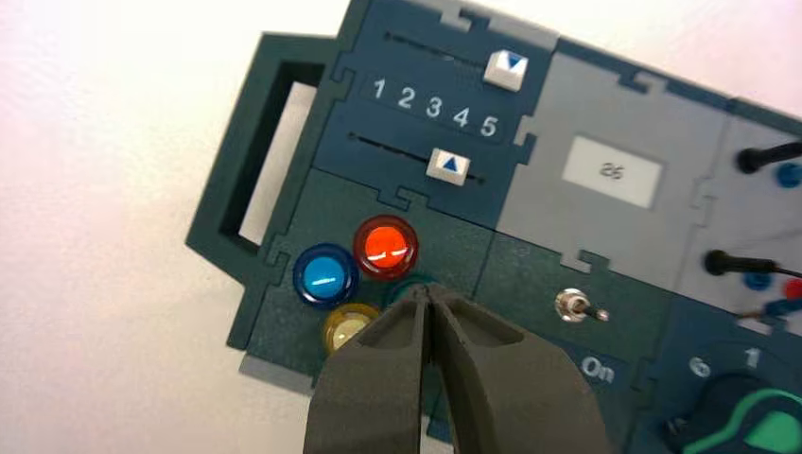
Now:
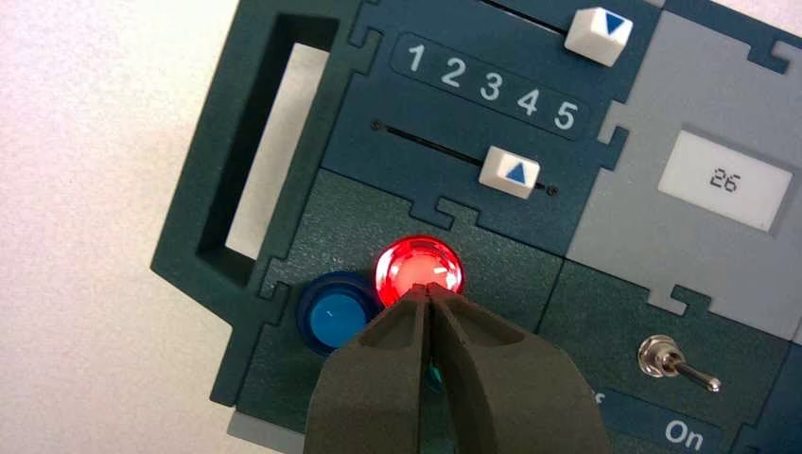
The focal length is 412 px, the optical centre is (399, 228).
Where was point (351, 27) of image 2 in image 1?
[333, 69]
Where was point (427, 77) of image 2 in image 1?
[387, 101]
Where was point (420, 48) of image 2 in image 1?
[382, 81]
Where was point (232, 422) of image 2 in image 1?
[243, 362]
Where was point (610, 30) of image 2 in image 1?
[511, 66]
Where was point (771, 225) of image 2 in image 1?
[649, 203]
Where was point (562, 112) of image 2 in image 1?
[486, 124]
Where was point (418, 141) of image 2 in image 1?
[382, 147]
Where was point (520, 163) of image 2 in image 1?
[453, 157]
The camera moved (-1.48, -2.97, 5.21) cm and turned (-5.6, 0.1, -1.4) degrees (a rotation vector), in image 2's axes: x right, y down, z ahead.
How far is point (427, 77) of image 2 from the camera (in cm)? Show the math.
Same point in image 1: (387, 101)
Lens distortion: small
With the camera's turn undone = (387, 101) rotated by (5.6, -0.1, 1.4) degrees = (390, 55)
Disparity in x = 390 - 427 = -37 px
Pixels from centre = 390 - 399 = -9 px
Depth = (focal length × move right - pixels from centre × move ahead) / disparity = (412 × (-1.48) - (-9) × 5.21) / (-37) = (-609.76 - (-46.89)) / (-37) = -562.87 / (-37) = 15.2 cm
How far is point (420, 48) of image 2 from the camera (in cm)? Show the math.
Same point in image 1: (382, 81)
Lens distortion: small
With the camera's turn undone = (382, 81) rotated by (5.6, -0.1, 1.4) degrees = (385, 33)
Disparity in x = 385 - 420 = -35 px
Pixels from centre = 385 - 399 = -14 px
Depth = (focal length × move right - pixels from centre × move ahead) / disparity = (412 × (-1.48) - (-14) × 5.21) / (-35) = (-609.76 - (-72.94)) / (-35) = -536.82 / (-35) = 15.3 cm
